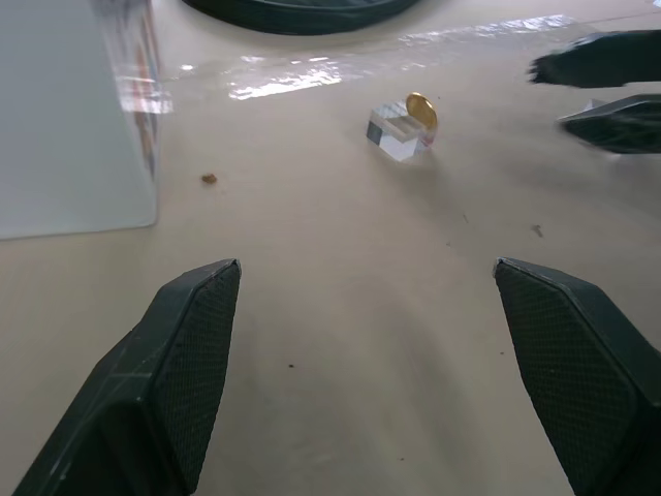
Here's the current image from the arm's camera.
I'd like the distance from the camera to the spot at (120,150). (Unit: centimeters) 14.0 cm
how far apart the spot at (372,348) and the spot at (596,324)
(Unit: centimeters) 7.8 cm
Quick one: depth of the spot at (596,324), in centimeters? 6.7 cm
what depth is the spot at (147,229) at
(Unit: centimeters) 15.9 cm
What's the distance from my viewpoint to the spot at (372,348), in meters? 0.136 m
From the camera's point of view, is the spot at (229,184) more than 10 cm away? yes
